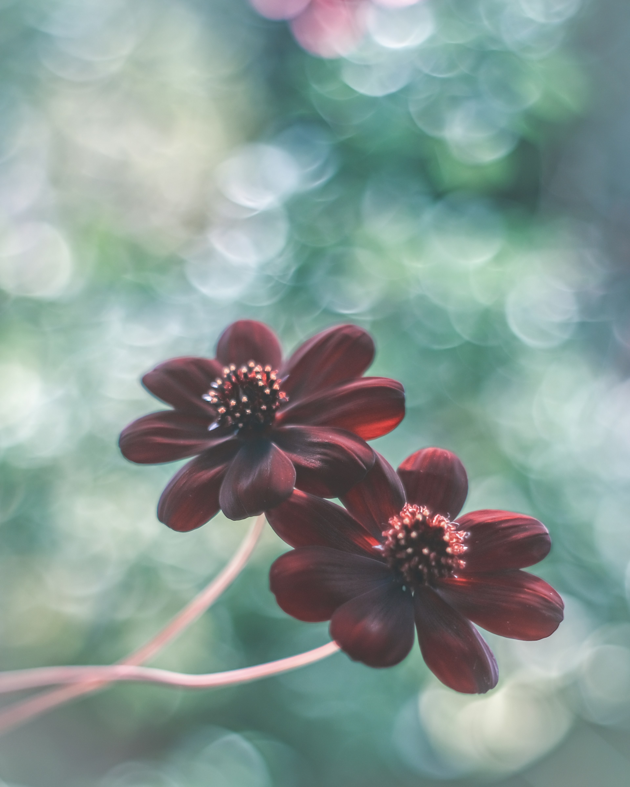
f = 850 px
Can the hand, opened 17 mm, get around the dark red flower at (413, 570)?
no

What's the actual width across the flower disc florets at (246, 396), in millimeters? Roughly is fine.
roughly 11 mm

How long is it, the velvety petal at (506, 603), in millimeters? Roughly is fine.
roughly 17 mm

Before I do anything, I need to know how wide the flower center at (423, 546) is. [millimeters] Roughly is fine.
roughly 12 mm

